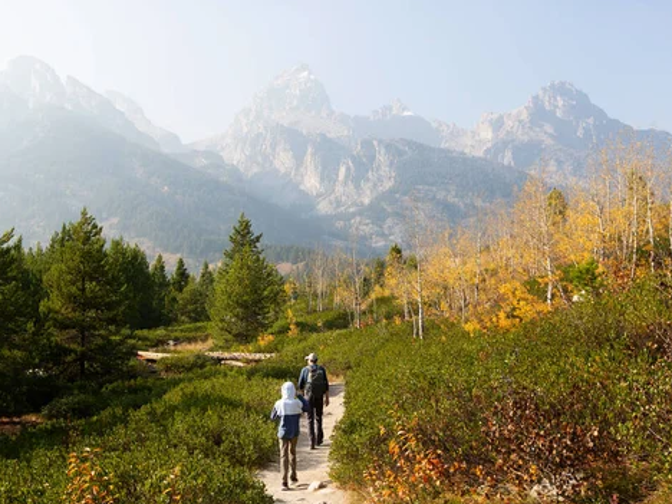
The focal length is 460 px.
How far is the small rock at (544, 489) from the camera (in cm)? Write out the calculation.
Edges: (529, 491), (559, 491)
True size ≈ 32.9 cm
Size in the image = 559 − 529 = 30 px
Distance from the camera = focal length × true size ÷ size in the image = 460 × 32.9 ÷ 30 = 504.5 cm
